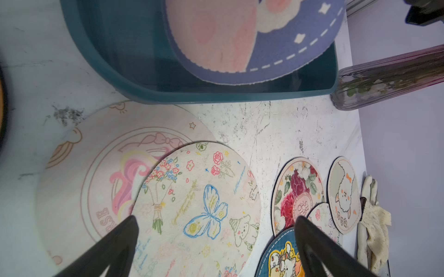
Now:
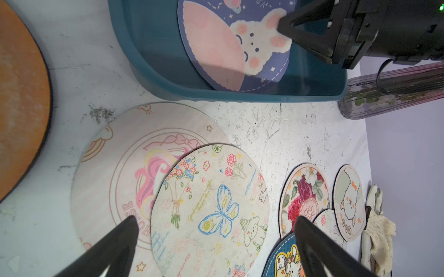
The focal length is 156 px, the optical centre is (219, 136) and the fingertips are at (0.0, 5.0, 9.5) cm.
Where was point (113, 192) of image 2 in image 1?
[85, 200]
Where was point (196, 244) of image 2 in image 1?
[181, 248]
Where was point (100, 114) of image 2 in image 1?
[66, 115]
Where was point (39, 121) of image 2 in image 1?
out of view
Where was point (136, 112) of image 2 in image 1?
[108, 112]
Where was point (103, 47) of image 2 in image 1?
[65, 42]
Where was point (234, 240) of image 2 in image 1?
[224, 242]
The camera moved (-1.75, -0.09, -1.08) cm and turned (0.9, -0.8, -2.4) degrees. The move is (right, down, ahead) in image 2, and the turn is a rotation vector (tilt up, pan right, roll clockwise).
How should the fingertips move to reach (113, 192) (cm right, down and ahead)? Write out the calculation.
Match in image 1: (85, 200)
Lens distortion: small
Without the rotation = (85, 200) rotated by (-0.9, 0.8, 2.4) degrees = (85, 196)
Parallax in x = 85 - 113 = -28 px
Pixels from centre = 85 - 219 = -134 px
Depth = (focal length * move right - pixels from centre * move ahead) / parallax = (156 * (-1.75) - (-134) * (-1.08)) / (-28) = (-273 - 144.72) / (-28) = -417.72 / (-28) = 14.9 cm
Right of the camera: about -10.2 cm
Down from the camera: about 5.0 cm
Offset = (right, down, depth) - fingertips = (-10.2, 5.0, 14.9) - (0.0, 5.0, 9.5) = (-10.2, 0.0, 5.4) cm
Would closing now pinch that exact spot? no
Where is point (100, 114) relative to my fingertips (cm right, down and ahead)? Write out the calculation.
Match in image 1: (66, 115)
Lens distortion: small
Without the rotation = (66, 115) rotated by (-0.9, 0.8, 2.4) degrees = (71, 112)
Parallax in x = 71 - 100 = -29 px
Pixels from centre = 71 - 219 = -148 px
Depth = (focal length * move right - pixels from centre * move ahead) / parallax = (156 * (-1.75) - (-148) * (-1.08)) / (-29) = (-273 - 159.84) / (-29) = -432.84 / (-29) = 14.9 cm
Right of the camera = (x - centre x) * depth / focal length = (100 - 219) * 14.9 / 156 = -11.4 cm
Down from the camera = (y - centre y) * depth / focal length = (114 - 136) * 14.9 / 156 = -2.1 cm
Offset = (right, down, depth) - fingertips = (-11.4, -2.1, 14.9) - (0.0, 5.0, 9.5) = (-11.4, -7.1, 5.4) cm
Would closing now pinch that exact spot? no
